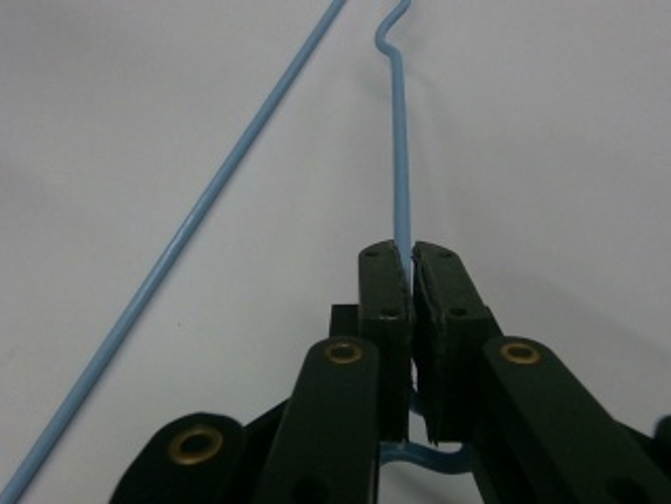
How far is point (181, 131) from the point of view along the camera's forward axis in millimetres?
183

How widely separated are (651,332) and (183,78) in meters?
0.201

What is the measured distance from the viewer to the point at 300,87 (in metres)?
0.191

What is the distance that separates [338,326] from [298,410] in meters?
0.025

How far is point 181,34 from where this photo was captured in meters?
0.205

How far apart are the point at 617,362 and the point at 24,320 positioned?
192 mm

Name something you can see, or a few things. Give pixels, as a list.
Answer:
- wire [401,158]

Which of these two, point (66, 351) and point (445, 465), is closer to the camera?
point (445, 465)

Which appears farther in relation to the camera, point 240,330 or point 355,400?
point 240,330

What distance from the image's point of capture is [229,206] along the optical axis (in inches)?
6.63

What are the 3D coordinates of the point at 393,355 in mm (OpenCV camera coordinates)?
(10, 17, 74)

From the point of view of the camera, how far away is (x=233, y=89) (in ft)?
0.627

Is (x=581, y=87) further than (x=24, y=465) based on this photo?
Yes

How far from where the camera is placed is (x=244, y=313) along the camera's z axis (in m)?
0.152

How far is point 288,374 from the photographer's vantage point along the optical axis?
0.470 ft

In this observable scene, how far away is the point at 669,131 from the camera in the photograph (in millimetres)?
176

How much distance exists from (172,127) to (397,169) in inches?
3.57

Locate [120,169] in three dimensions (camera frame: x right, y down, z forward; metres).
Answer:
(-0.081, -0.031, 0.177)
